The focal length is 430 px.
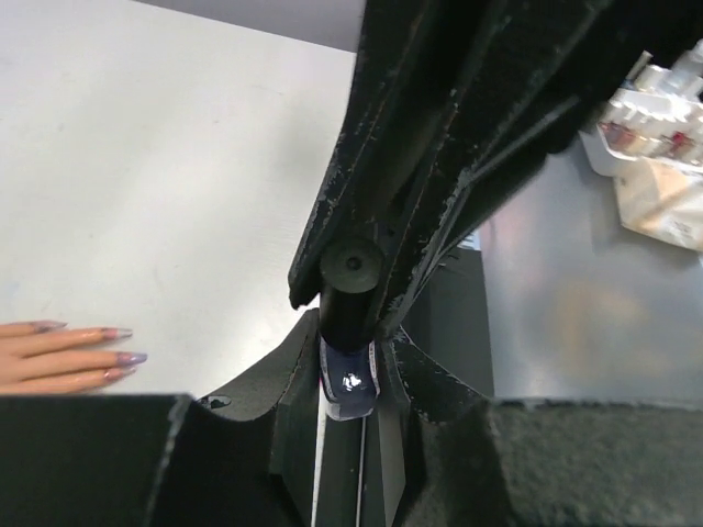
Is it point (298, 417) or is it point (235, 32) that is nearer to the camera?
point (298, 417)

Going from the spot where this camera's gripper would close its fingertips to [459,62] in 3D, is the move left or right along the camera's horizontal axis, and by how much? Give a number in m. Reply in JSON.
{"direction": "right", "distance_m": 0.025}

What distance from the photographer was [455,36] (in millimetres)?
87

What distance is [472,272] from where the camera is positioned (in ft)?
1.64

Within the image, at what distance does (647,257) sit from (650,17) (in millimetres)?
591

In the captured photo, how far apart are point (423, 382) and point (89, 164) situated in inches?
20.23

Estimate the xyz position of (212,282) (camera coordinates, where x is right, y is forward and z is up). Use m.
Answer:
(-0.143, 0.434, -0.013)

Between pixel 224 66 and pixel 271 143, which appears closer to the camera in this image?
pixel 271 143

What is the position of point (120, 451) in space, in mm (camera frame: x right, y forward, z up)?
(-17, 31, -13)

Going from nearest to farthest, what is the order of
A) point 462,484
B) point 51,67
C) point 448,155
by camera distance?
1. point 462,484
2. point 448,155
3. point 51,67

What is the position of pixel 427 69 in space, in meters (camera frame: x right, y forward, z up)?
(0.015, 0.087, 0.040)

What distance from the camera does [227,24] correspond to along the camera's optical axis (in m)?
0.65

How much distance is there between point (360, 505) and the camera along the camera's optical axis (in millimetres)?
361

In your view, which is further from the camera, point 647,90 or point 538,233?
point 647,90

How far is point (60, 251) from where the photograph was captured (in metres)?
0.42

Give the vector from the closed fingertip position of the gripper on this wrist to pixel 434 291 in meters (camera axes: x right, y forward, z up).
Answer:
(0.090, 0.325, -0.006)

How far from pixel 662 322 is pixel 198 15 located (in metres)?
0.78

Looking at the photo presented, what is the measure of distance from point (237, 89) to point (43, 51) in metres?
0.24

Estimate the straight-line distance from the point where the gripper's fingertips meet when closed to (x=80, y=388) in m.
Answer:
0.31

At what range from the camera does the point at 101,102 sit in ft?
1.72

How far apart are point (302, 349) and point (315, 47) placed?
672 millimetres

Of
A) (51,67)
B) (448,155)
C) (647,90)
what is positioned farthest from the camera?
(647,90)

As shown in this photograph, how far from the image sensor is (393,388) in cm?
9.1

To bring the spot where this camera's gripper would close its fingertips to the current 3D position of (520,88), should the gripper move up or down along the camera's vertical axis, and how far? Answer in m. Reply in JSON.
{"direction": "up", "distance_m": 0.050}

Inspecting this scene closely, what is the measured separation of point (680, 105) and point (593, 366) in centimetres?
48.0

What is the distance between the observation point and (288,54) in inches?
25.39

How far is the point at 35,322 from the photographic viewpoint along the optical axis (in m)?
0.36
